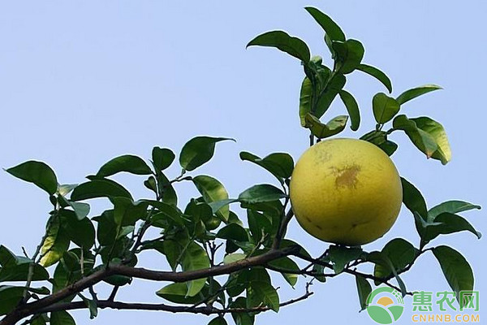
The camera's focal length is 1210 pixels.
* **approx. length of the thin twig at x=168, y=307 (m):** 0.39
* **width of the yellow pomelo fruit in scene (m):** 0.14
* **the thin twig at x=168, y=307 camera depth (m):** 1.76
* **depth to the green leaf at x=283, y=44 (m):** 1.65
